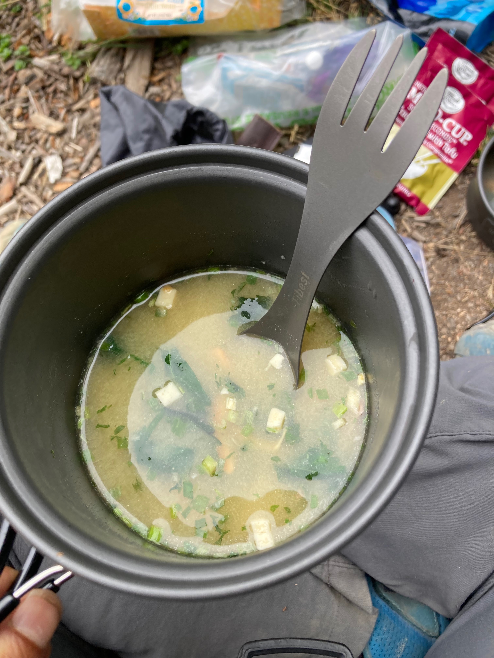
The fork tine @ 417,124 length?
1.4 inches

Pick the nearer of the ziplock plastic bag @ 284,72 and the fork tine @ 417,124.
the fork tine

